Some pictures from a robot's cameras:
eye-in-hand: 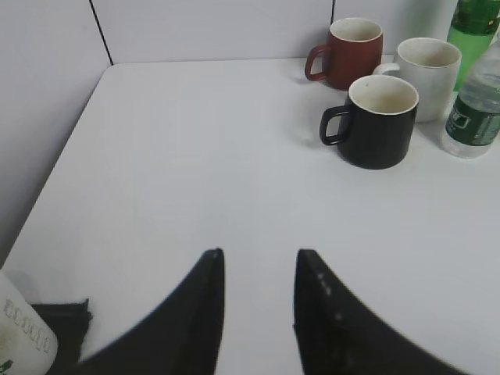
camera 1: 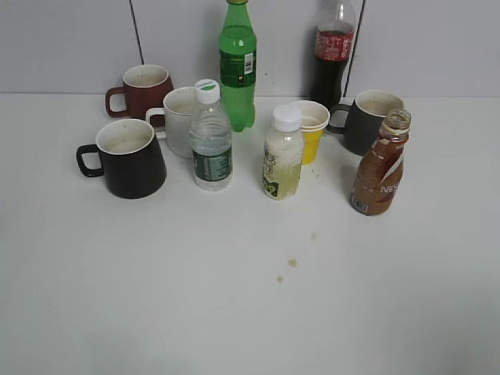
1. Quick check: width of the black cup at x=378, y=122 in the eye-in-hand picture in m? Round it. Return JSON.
{"result_m": 0.10}
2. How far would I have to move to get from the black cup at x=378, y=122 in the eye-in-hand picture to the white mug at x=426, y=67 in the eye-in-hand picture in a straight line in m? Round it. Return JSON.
{"result_m": 0.13}
